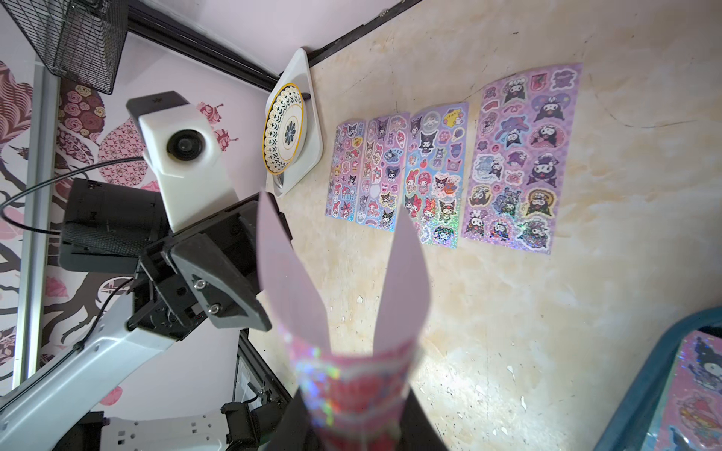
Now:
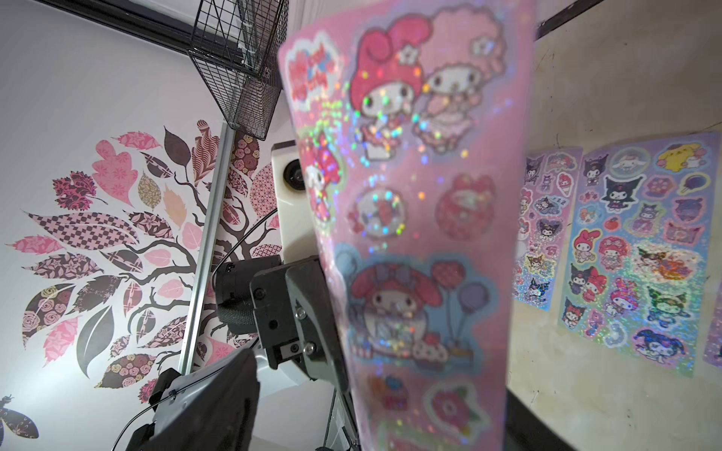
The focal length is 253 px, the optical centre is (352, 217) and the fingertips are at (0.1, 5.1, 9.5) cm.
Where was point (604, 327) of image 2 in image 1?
[420, 231]
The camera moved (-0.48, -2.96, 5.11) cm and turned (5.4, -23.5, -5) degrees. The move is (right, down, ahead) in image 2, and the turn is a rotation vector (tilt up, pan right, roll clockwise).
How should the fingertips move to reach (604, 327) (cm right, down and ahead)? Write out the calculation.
Same point in image 1: (420, 231)
Lens distortion: small, but non-square pixels can throw off triangulation
Estimated depth ≈ 22.4 cm
Right of the camera ≈ 22.4 cm
Down from the camera ≈ 9.2 cm
From the fingertips = (right, down, depth) - fingertips = (22.4, 9.2, 22.4) - (0.1, 5.1, 9.5) = (22.3, 4.1, 12.9) cm
Would the fingertips close on that exact spot? no
